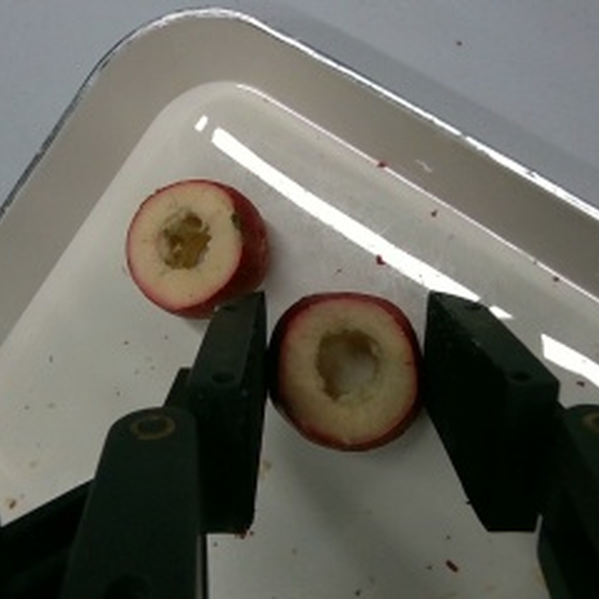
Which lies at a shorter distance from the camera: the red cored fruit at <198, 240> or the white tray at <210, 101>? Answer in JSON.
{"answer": "red cored fruit"}
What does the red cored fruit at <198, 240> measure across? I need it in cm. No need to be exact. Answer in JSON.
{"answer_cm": 3}
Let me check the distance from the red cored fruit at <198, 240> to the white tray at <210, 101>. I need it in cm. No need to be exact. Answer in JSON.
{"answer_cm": 4}
